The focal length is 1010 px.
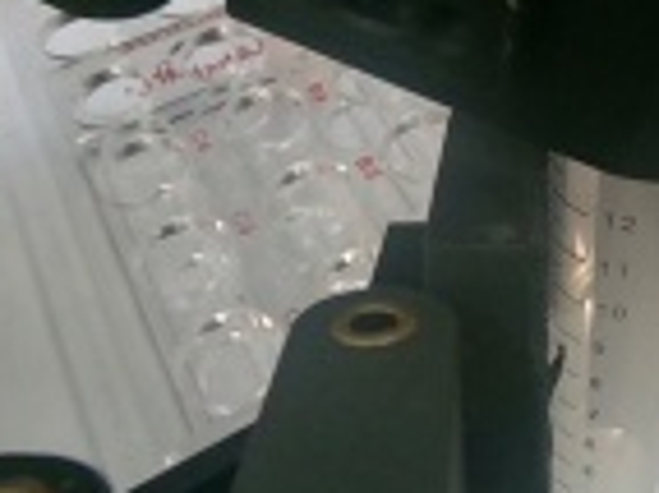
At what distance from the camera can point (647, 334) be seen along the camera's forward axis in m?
0.095

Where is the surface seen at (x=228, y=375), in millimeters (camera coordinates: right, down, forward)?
(-22, 30, 248)

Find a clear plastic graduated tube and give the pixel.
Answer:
(624, 366)

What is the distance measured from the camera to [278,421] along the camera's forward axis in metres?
0.066

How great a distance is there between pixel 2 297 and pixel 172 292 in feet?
0.148

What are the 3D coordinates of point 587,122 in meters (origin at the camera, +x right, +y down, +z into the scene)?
(0.018, -0.009, 0.069)

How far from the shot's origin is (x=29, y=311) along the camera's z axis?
0.274 metres

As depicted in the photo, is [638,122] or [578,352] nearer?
[638,122]

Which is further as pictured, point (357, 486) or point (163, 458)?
point (163, 458)

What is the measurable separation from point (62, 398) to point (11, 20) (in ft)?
0.491

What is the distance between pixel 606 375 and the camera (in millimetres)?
100

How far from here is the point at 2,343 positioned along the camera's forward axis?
0.269 meters

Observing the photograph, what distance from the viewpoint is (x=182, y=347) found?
256 millimetres

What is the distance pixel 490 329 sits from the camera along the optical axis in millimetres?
78

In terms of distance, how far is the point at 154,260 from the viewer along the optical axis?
0.895ft

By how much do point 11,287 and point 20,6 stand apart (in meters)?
0.118

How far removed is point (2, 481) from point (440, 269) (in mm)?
32
